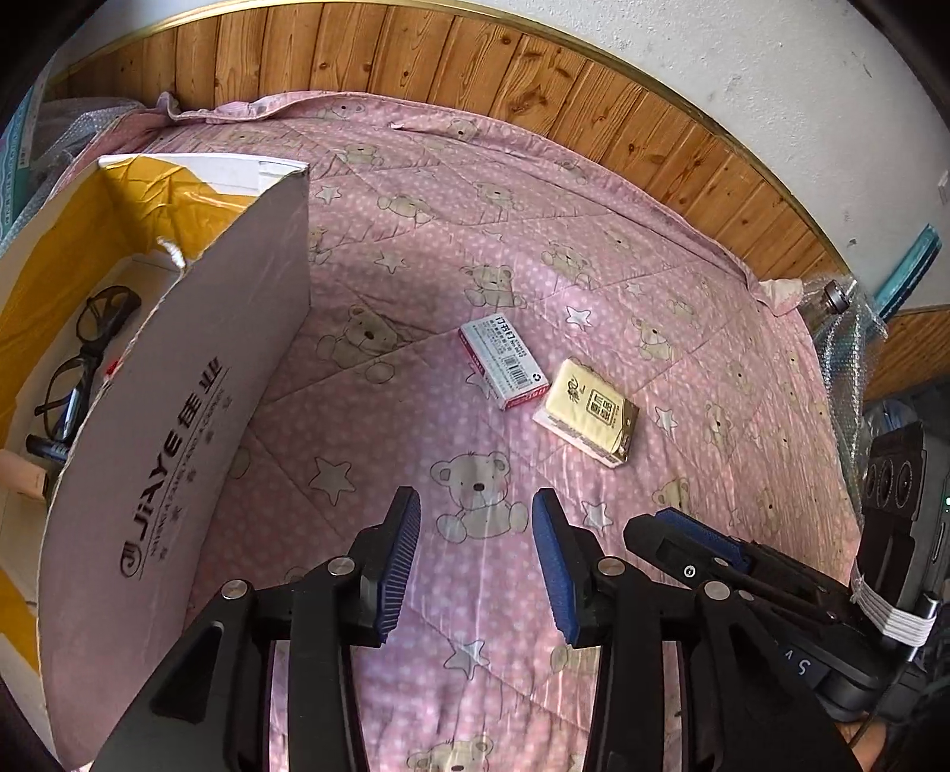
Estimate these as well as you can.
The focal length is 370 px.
farther from viewpoint the yellow tissue pack located at (585,411) vs the cardboard box located at (189,368):
the yellow tissue pack
real length of the small red-and-white box located at (499,355):
72mm
camera-to-small red-and-white box located at (499,355) distance:
258mm
